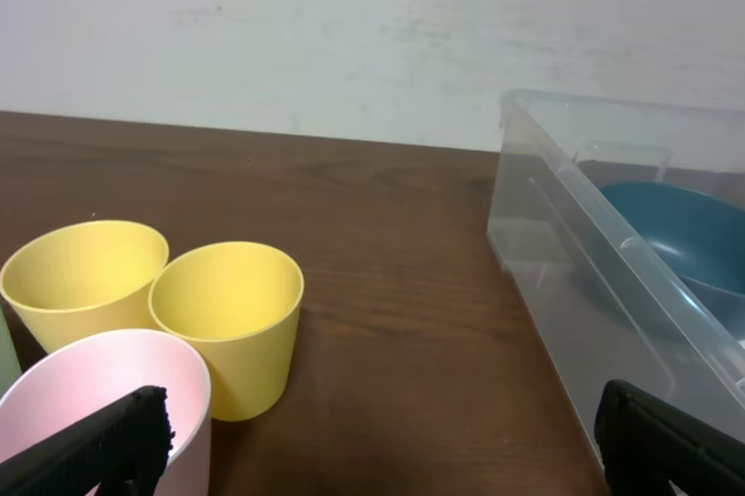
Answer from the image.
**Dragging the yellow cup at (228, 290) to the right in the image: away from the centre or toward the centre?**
toward the centre

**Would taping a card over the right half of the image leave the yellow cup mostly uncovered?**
yes

